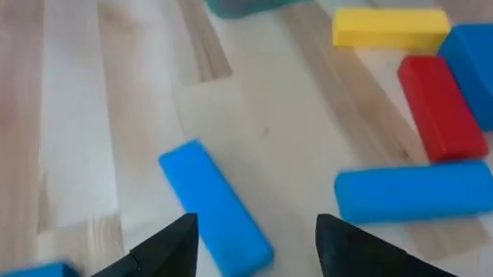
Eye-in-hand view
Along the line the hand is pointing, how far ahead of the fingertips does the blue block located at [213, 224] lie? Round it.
around 4 cm
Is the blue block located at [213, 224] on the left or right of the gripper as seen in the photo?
left
